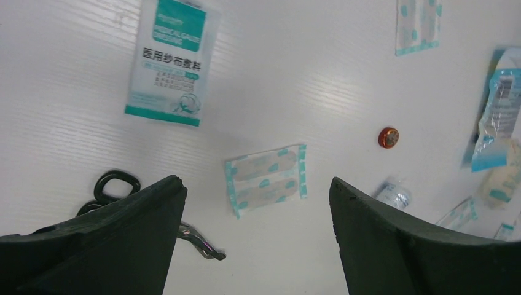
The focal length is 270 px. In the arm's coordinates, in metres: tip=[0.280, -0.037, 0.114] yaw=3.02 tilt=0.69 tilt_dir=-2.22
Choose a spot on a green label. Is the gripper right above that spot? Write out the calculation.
Green label: at (179, 18)
Spot straight below the gripper: (216, 135)
Gap right in the picture ≈ -0.024 m
Gap up in the picture ≈ 0.097 m
Picture right, in the arm's axes = (cos(yaw), sin(yaw)) = (cos(3.02), sin(3.02)) = (-0.993, 0.121)
Picture up, in the arm's axes = (-sin(yaw), cos(yaw)) = (-0.121, -0.993)
Move = gap right · picture right + gap up · picture up = -0.024 · (-0.993, 0.121) + 0.097 · (-0.121, -0.993) = (0.012, -0.099) m
Target = tip + move = (0.280, -0.037) + (0.012, -0.099) = (0.292, -0.136) m
Distance to move = √(0.012² + (-0.099)²) = 0.100 m
Lined up (within 0.02 m)? 0.100 ≥ 0.02, so no
